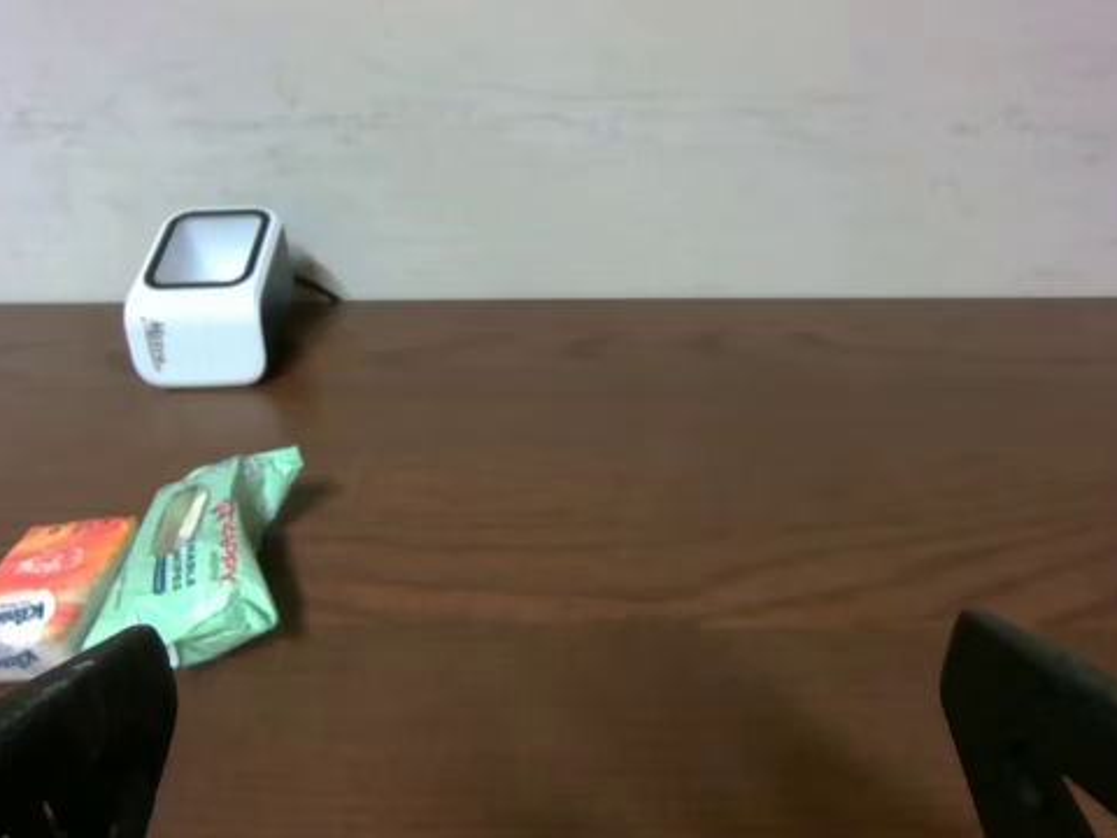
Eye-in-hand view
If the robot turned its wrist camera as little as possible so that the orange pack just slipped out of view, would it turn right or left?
right
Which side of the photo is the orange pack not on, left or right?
right
